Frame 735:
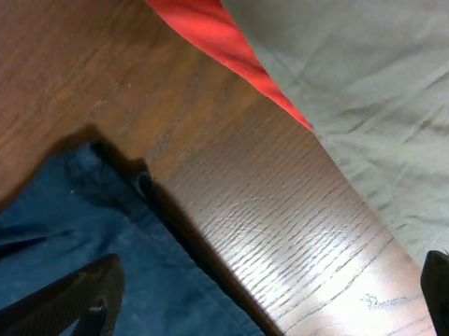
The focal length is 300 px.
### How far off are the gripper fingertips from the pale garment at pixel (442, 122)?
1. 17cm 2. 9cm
1.

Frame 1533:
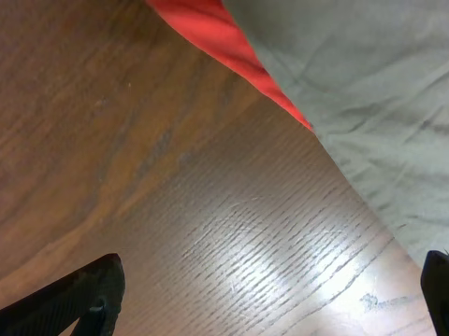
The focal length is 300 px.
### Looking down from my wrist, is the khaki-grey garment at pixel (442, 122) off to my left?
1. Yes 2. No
2.

